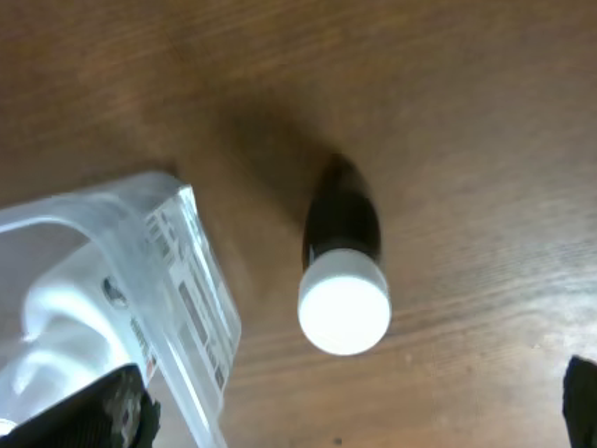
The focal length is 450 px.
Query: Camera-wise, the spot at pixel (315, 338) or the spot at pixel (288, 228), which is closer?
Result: The nearer one is the spot at pixel (315, 338).
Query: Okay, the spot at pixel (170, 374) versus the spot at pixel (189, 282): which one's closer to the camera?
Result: The spot at pixel (170, 374) is nearer.
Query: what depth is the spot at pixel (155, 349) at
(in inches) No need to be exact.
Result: Maybe 7 inches.
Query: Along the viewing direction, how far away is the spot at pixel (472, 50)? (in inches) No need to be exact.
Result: That's 8 inches.
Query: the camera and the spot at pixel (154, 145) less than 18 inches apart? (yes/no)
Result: Yes.
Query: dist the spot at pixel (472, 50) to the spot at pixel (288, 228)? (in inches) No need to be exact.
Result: It's about 5 inches.
